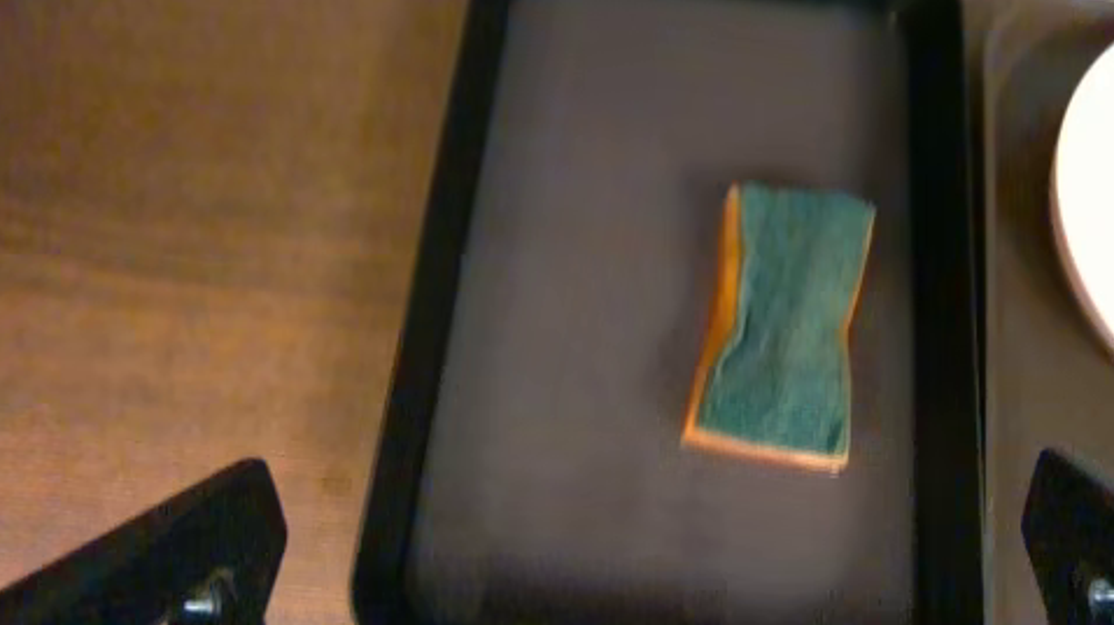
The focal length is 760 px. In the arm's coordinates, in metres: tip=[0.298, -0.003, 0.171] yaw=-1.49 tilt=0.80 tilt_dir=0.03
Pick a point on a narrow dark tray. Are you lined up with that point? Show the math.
Narrow dark tray: pixel (695, 54)
Spot straight below the gripper: (626, 496)
Error right in the picture ≈ 0.024 m
Error up in the picture ≈ 0.178 m
Picture right, in the arm's axes = (cos(yaw), sin(yaw)) = (cos(-1.49), sin(-1.49)) = (0.081, -0.997)
Picture up, in the arm's axes = (-sin(yaw), cos(yaw)) = (0.997, 0.081)
Move = error right · picture right + error up · picture up = 0.024 · (0.081, -0.997) + 0.178 · (0.997, 0.081) = (0.179, -0.010) m
Target = tip + move = (0.298, -0.003) + (0.179, -0.010) = (0.477, -0.013) m
Length of the move = √(0.179² + (-0.010)²) = 0.179 m
Lined up (within 0.02 m)? 0.179 ≥ 0.02, so no
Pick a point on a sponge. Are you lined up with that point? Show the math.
Sponge: pixel (767, 404)
Spot straight below the gripper: (626, 496)
Error right in the picture ≈ 0.045 m
Error up in the picture ≈ 0.030 m
Picture right, in the arm's axes = (cos(yaw), sin(yaw)) = (cos(-1.49), sin(-1.49)) = (0.081, -0.997)
Picture up, in the arm's axes = (-sin(yaw), cos(yaw)) = (0.997, 0.081)
Move = error right · picture right + error up · picture up = 0.045 · (0.081, -0.997) + 0.030 · (0.997, 0.081) = (0.034, -0.042) m
Target = tip + move = (0.298, -0.003) + (0.034, -0.042) = (0.332, -0.045) m
Length of the move = √(0.034² + (-0.042)²) = 0.054 m
Lined up (within 0.02 m)? 0.054 ≥ 0.02, so no
